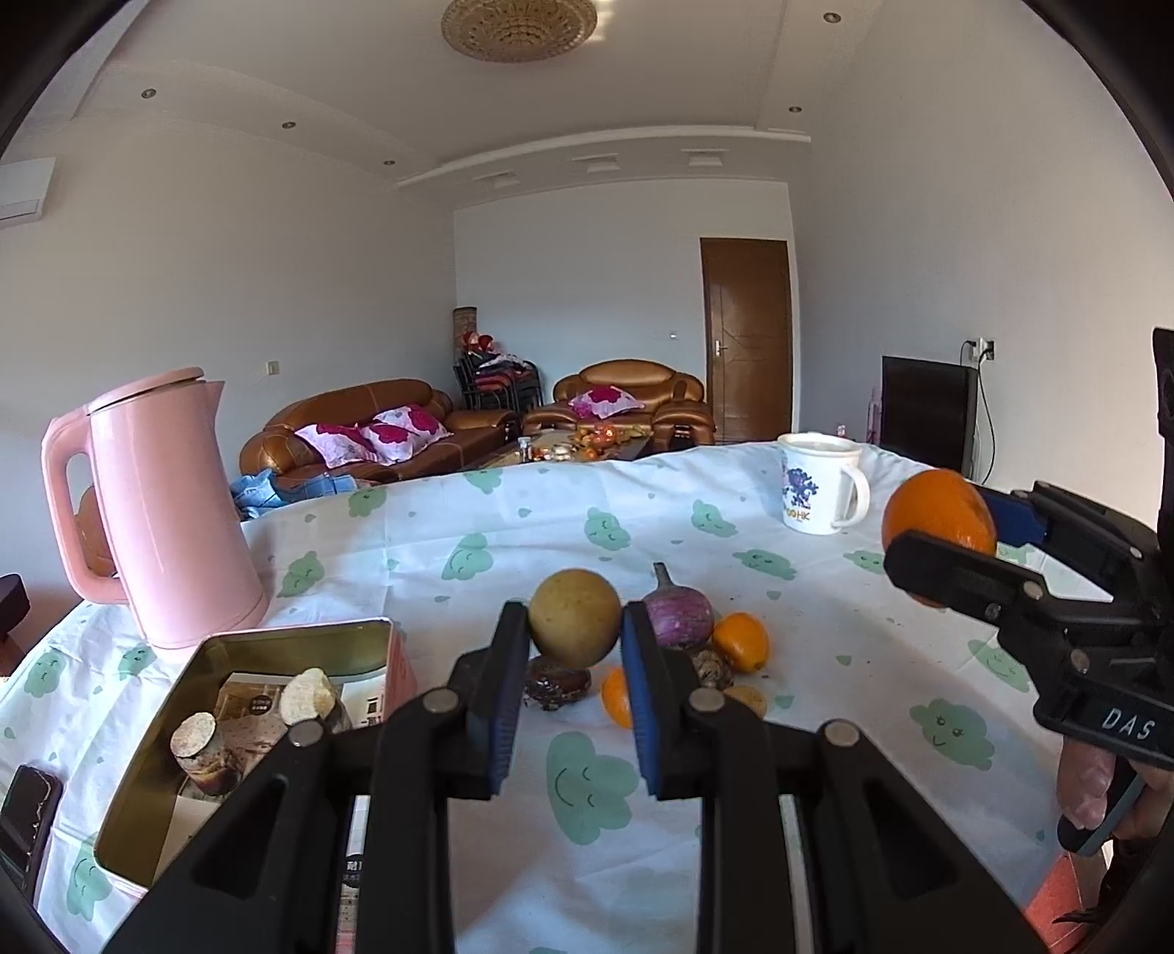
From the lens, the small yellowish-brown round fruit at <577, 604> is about 111 millimetres away.
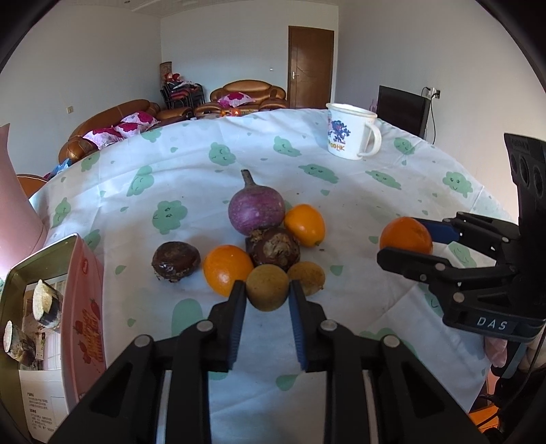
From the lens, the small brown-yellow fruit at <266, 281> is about 110 millimetres away.
